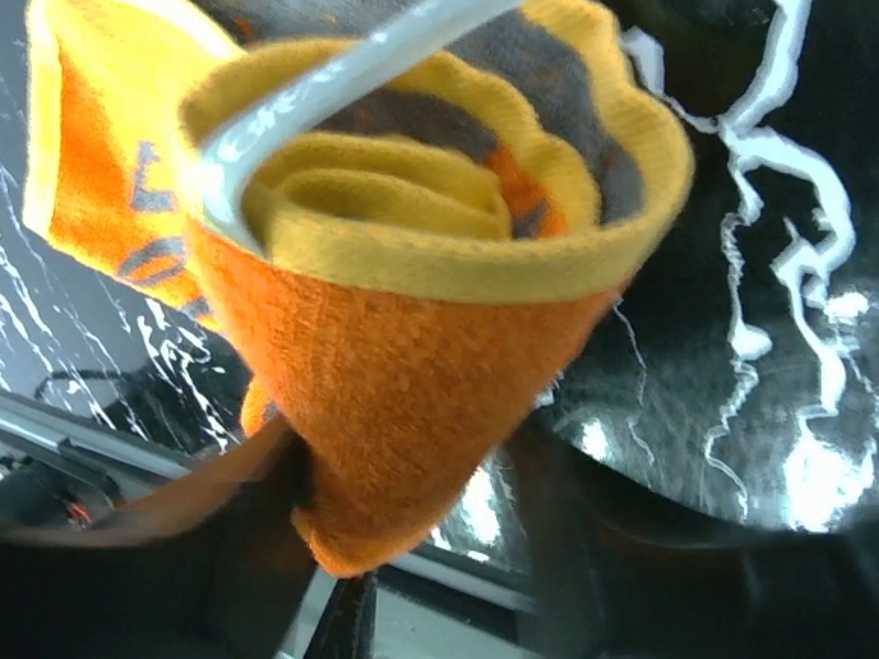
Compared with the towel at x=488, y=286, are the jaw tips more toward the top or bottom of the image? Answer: bottom
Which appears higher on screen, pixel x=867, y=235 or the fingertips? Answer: pixel x=867, y=235
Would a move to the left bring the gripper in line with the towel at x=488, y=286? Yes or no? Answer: no
